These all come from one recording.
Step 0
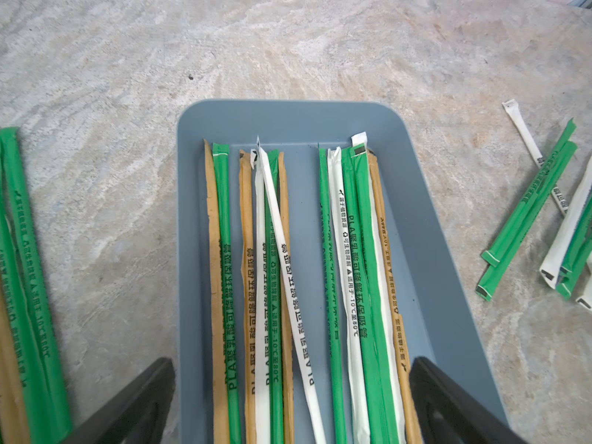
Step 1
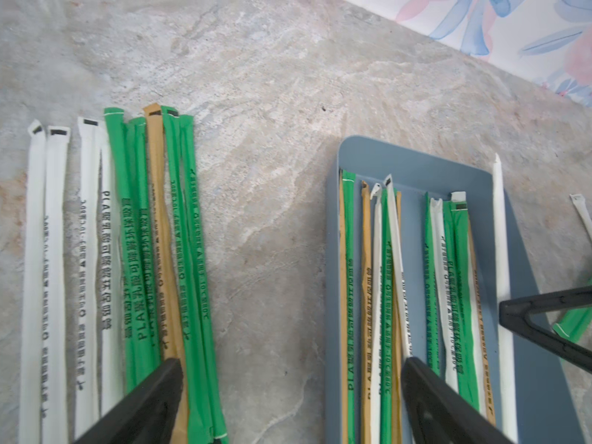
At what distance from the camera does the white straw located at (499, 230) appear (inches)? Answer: Looking through the camera, the white straw located at (499, 230) is about 7.5 in away.
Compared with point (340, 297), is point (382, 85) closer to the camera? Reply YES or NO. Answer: NO
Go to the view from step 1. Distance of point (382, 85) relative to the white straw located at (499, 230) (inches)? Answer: The white straw located at (499, 230) and point (382, 85) are 8.8 in apart.
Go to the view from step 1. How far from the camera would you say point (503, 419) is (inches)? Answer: Point (503, 419) has a depth from the camera of 6.7 in.
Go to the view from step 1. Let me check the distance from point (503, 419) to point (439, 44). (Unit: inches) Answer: The distance from point (503, 419) to point (439, 44) is 18.8 in.
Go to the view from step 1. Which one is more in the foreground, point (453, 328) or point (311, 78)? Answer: Comparing point (453, 328) and point (311, 78), the smaller distance from the camera belongs to point (453, 328).
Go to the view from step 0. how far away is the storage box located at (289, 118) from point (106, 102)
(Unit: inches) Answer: The direct distance between point (106, 102) and the storage box located at (289, 118) works out to 6.3 in.
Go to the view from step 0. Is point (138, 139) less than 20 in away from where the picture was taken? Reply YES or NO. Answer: YES
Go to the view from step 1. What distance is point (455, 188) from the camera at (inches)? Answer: The z-distance from the camera to point (455, 188) is 10.5 in.
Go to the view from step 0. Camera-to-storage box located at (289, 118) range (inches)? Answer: From the look of it, the storage box located at (289, 118) is 8.3 in from the camera.
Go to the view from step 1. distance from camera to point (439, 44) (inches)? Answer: The camera is separated from point (439, 44) by 16.3 in.
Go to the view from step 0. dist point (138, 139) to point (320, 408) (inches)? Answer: The 3D distance between point (138, 139) and point (320, 408) comes to 9.4 in.
